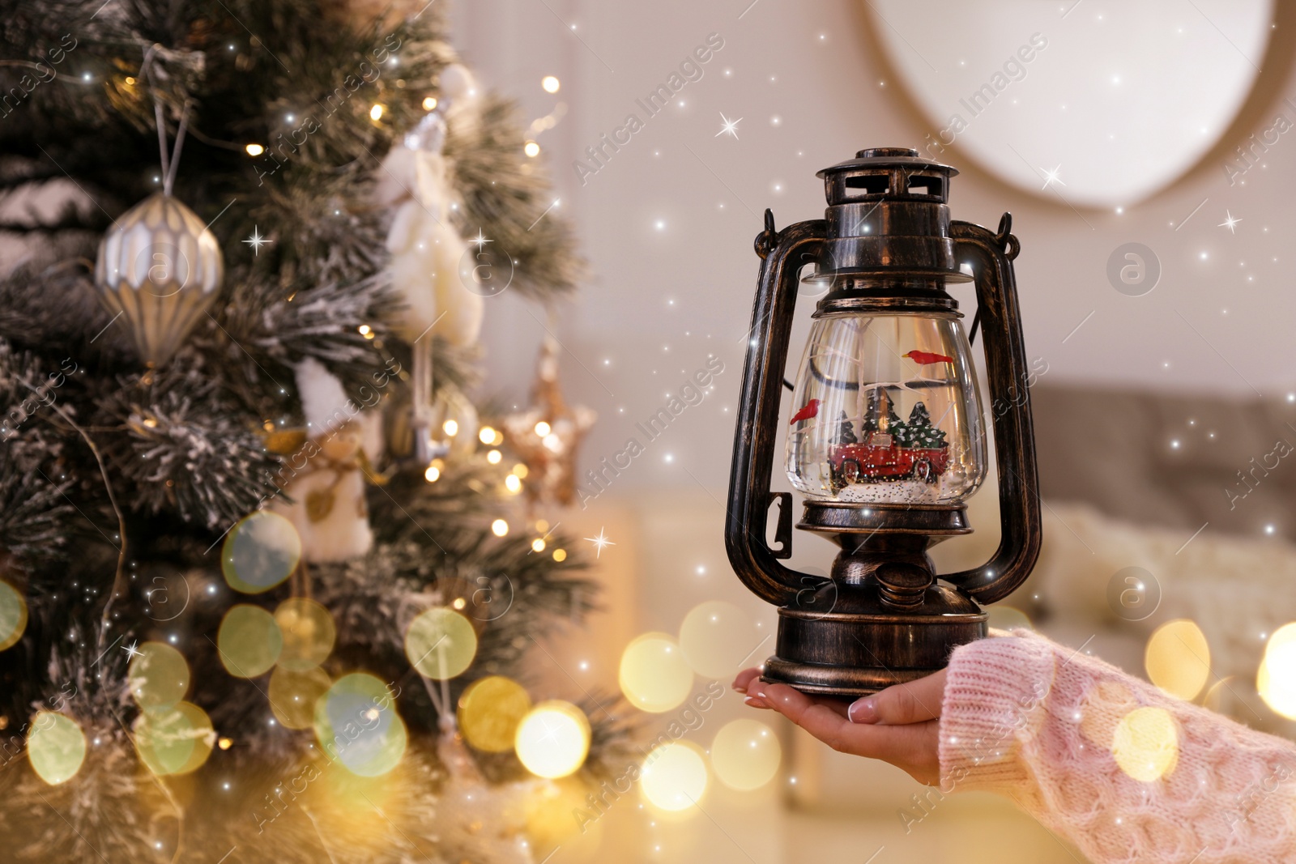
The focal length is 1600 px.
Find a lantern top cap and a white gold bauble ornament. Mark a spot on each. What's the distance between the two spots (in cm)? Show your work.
Lantern top cap: pixel (889, 162), depth: about 69.3 cm
White gold bauble ornament: pixel (159, 274), depth: about 80.6 cm
Difference across the image: about 35.3 cm
Depth difference = 80.6 - 69.3 = 11.3 cm
Straight-line distance = sqrt(difference across the image^2 + depth difference^2) = sqrt(35.3^2 + 11.3^2) = 37.1 cm
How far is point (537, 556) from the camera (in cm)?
105.6
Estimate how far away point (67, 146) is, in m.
0.946
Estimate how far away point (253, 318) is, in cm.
85.8
